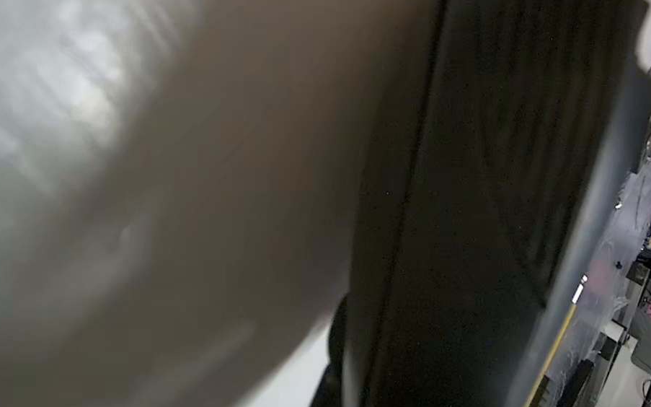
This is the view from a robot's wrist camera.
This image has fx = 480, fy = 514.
camera depth of the spot at pixel (x=220, y=320):
9.1 cm.
closest between the spot at pixel (x=242, y=397) and the spot at pixel (x=391, y=405):
The spot at pixel (x=391, y=405).
closer: the spot at pixel (x=364, y=406) or the spot at pixel (x=215, y=340):
The spot at pixel (x=364, y=406).
the spot at pixel (x=178, y=364) z distance from camera:
8.8 cm.
the spot at pixel (x=145, y=299) distance from lens:
7.8 cm.
straight-line distance the spot at pixel (x=220, y=320) to the spot at pixel (x=145, y=299):
1.6 cm.
